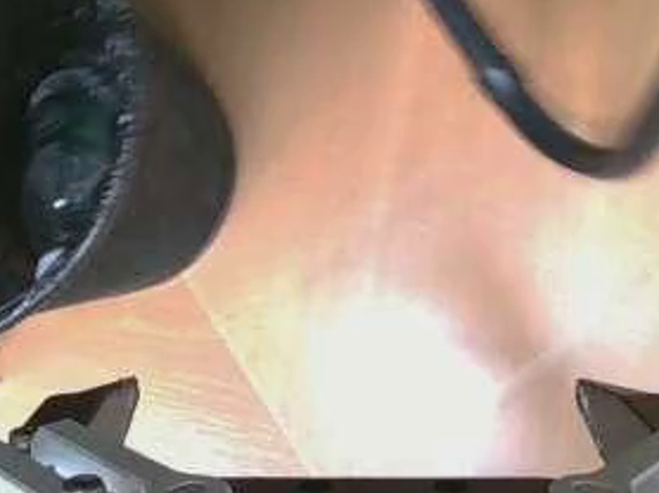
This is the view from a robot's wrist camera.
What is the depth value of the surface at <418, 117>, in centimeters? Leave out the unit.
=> 71
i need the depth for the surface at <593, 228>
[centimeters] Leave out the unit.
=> 68
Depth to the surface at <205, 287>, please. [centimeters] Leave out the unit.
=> 74
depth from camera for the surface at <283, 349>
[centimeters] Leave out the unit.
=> 72
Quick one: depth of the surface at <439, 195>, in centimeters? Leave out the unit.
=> 71
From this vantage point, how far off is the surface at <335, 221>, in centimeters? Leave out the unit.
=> 72
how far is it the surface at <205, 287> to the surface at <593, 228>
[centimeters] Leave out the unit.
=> 30
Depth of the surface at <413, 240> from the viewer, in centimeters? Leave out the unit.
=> 71
